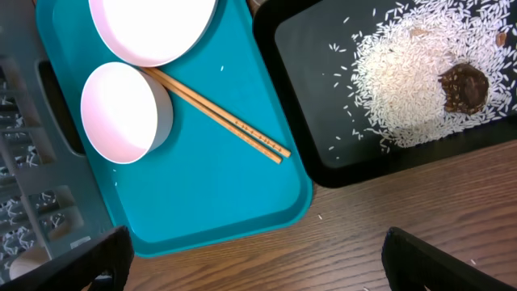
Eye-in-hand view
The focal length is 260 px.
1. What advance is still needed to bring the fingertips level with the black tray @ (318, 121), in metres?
0.192 metres
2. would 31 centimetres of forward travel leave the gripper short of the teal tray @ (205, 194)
No
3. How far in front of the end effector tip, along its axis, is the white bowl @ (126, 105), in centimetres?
26.5 centimetres
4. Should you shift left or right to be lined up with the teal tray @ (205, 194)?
Left
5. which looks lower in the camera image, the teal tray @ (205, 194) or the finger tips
The finger tips
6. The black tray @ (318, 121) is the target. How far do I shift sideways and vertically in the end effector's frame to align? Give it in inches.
2.6 inches to the right, 0.9 inches down
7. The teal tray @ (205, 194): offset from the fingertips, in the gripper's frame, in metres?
0.067 metres to the left, 0.129 metres down, 0.211 metres forward
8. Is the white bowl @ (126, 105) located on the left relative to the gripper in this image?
Yes
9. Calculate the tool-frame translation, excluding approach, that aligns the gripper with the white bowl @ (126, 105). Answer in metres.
0.175 metres to the left, 0.026 metres down
